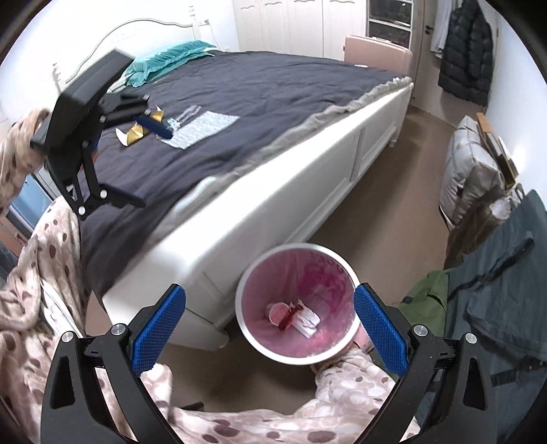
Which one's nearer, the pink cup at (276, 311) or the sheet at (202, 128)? The sheet
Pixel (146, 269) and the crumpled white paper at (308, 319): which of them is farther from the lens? The crumpled white paper at (308, 319)
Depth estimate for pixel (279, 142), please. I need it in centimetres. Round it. 34 cm
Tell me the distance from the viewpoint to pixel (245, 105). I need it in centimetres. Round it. 47 cm
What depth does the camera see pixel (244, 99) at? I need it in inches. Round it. 20 in
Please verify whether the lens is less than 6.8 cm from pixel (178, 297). No
